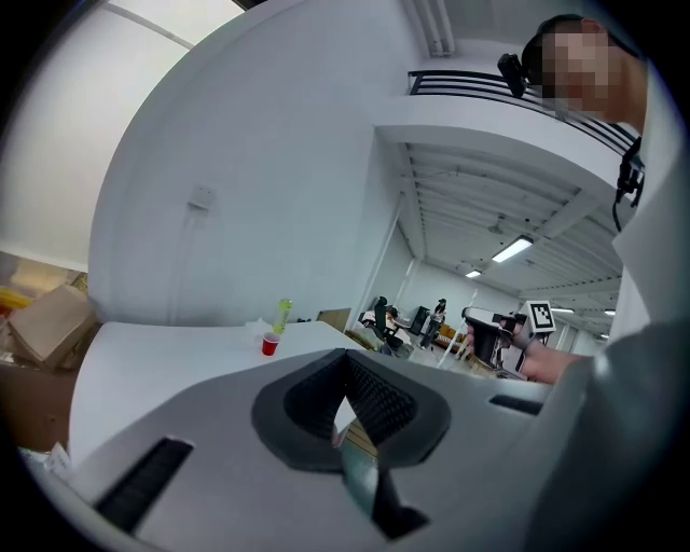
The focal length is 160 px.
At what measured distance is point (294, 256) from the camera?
0.966m

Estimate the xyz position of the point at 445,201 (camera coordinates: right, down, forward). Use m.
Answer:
(1.486, -1.077, 2.042)

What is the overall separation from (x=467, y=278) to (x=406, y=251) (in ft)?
7.198

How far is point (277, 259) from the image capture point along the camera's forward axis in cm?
87.2

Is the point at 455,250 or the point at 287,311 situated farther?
the point at 455,250

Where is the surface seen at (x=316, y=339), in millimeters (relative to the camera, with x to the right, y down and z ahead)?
(-154, 357, 853)

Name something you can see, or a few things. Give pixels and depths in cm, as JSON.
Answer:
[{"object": "cup", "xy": [270, 344], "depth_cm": 55.9}]

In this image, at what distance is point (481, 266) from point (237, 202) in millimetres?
5163

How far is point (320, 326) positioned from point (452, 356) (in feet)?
17.086

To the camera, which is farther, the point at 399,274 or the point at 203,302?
the point at 399,274

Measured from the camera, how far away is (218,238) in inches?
22.65

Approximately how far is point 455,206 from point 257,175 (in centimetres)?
255.3

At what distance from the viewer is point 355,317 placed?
84.82 inches

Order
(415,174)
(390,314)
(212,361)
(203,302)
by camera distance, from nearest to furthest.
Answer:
1. (212,361)
2. (203,302)
3. (415,174)
4. (390,314)

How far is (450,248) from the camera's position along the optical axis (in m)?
3.698

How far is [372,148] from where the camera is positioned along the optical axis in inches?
45.46

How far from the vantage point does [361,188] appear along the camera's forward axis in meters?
1.255

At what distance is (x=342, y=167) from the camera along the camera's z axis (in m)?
0.992
